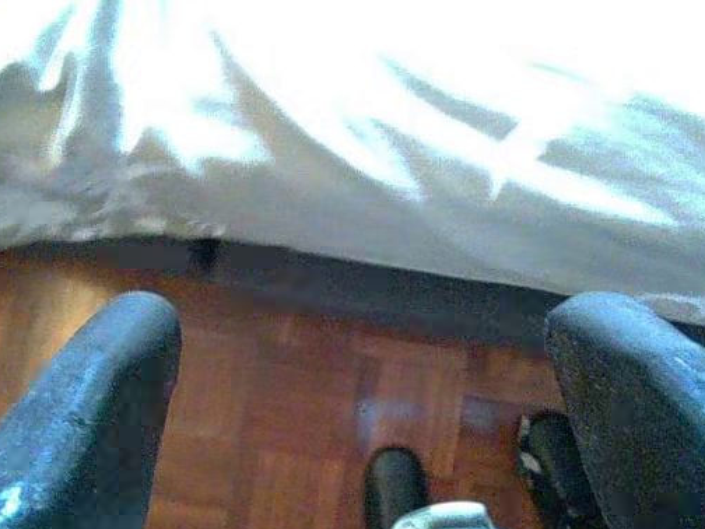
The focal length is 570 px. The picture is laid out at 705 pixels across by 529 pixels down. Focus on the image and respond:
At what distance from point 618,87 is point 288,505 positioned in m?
0.580

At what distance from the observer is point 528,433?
0.635m

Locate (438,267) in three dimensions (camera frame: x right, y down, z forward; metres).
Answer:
(0.042, 0.002, 0.278)

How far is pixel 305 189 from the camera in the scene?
9.11 inches

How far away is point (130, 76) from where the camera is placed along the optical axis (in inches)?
8.56

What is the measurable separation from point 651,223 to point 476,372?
460 millimetres

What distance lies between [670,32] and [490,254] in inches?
4.12

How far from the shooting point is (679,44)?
0.677 feet

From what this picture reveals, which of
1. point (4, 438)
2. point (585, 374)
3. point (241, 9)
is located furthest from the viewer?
point (241, 9)

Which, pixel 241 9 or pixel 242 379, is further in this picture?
pixel 242 379

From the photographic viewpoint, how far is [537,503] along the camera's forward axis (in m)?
0.626

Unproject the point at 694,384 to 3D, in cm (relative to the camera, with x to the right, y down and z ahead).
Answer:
(4.1, 1.4, 6.8)

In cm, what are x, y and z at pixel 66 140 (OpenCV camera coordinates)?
(-11.8, -5.1, 22.8)

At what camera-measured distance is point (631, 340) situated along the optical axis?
0.080 metres

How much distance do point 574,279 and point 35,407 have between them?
254 mm

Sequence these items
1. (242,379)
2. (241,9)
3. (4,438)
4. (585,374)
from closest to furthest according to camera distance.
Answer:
(4,438) < (585,374) < (241,9) < (242,379)

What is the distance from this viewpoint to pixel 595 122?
20.9 cm

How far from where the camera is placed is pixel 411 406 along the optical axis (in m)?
0.662

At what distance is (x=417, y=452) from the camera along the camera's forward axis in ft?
2.152

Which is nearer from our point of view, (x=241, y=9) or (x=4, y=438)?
(x=4, y=438)

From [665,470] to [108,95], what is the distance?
22.2 centimetres

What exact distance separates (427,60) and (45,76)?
14.7cm

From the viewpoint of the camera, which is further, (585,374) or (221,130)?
(221,130)
